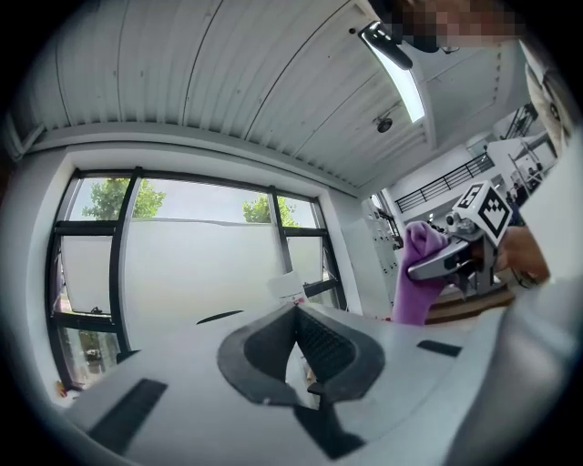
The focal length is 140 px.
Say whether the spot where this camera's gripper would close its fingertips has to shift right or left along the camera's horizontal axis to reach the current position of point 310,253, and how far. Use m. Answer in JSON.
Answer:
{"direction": "right", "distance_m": 0.255}

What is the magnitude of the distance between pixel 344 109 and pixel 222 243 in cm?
210.5

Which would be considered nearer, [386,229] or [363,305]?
[363,305]

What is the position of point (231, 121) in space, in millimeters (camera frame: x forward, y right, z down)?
(1190, -676, -1234)

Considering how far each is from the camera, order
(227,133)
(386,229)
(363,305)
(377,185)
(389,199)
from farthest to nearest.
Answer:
(389,199), (377,185), (386,229), (363,305), (227,133)

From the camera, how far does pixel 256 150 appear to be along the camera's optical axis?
59.15 inches

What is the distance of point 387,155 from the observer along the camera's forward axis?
2.063 metres

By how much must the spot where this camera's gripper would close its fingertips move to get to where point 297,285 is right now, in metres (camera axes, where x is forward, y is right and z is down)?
(0.951, 0.026, 0.368)

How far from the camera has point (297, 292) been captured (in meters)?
1.031

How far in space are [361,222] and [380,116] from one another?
4.565 ft

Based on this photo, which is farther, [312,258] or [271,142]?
[312,258]

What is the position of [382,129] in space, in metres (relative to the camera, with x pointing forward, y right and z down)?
(1.149, 0.987, -1.152)

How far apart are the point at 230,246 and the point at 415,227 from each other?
1536 mm

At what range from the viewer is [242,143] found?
1415 mm

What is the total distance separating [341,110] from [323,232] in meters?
1.798

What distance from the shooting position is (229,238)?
144.1 centimetres

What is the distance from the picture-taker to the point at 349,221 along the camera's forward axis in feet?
8.041

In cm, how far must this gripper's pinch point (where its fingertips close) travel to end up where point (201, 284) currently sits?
141.9

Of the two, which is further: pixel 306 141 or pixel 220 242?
pixel 306 141

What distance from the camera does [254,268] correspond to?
1.502 metres

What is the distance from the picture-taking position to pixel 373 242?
173.3 cm

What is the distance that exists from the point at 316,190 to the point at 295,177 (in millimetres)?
541

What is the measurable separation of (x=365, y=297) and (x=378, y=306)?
0.229 m

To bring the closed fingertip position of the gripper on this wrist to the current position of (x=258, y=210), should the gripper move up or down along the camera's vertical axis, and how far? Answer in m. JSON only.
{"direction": "up", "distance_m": 0.359}

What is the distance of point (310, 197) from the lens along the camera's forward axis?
250.5cm

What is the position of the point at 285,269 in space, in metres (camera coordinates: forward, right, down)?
(1.648, -0.093, 0.453)

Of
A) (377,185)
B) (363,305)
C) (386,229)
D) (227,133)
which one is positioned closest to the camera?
(227,133)
